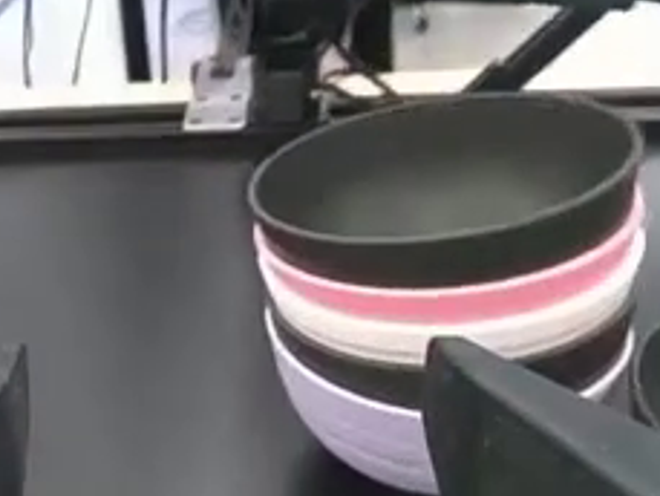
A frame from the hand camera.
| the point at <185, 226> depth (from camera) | 66 cm. |
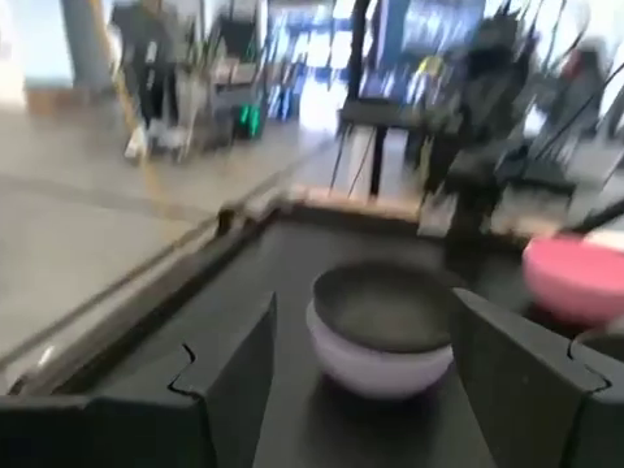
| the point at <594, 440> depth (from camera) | 6 cm. |
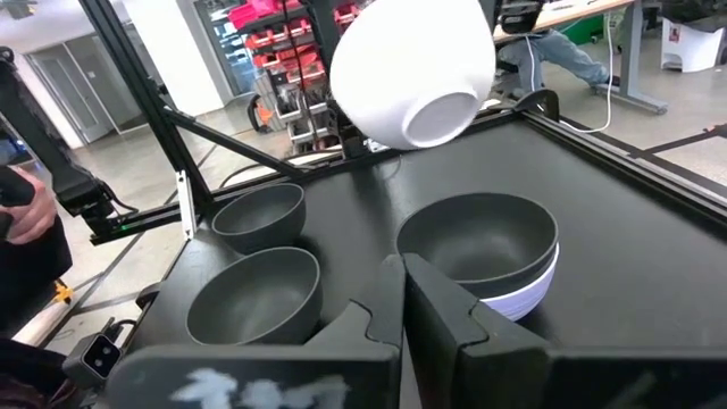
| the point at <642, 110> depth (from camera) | 252 cm. |
